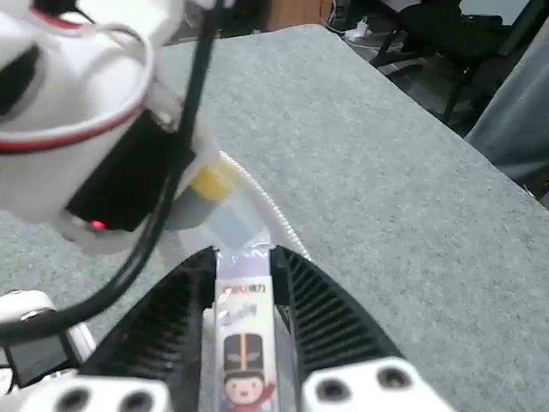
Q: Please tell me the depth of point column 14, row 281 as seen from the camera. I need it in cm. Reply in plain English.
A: The image puts point column 14, row 281 at a depth of 32.3 centimeters.
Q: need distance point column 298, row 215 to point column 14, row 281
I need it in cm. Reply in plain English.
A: Measured point to point, point column 298, row 215 and point column 14, row 281 are 26.2 centimeters apart.
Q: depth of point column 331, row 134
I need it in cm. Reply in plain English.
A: The camera depth at point column 331, row 134 is 50.8 centimeters.
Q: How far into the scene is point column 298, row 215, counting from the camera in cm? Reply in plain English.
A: Measured from the camera, point column 298, row 215 is 41.1 centimeters away.
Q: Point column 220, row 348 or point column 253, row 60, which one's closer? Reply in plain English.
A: Weighing point column 253, row 60 against point column 220, row 348 for camera distance, the nearer is point column 220, row 348.
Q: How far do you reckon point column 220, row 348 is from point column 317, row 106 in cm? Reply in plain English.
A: In the real scene, point column 220, row 348 and point column 317, row 106 are separated by 47.3 centimeters, point to point.
